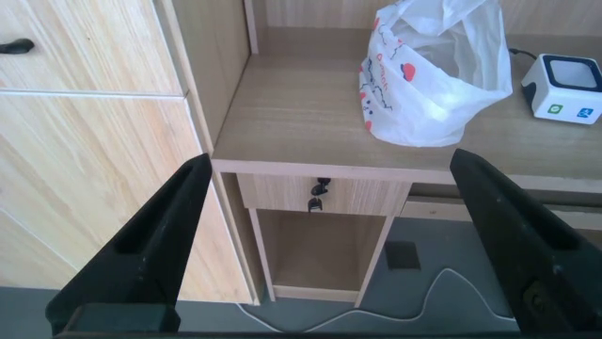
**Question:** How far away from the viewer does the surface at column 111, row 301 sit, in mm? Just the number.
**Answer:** 68

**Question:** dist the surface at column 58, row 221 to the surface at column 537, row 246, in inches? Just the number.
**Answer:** 30.7

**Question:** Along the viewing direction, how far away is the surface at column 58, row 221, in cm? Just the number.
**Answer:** 62.3

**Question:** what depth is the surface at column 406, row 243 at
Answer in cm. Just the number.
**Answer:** 111.2

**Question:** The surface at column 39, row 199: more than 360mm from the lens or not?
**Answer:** Yes.

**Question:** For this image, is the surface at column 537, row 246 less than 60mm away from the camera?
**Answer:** No.

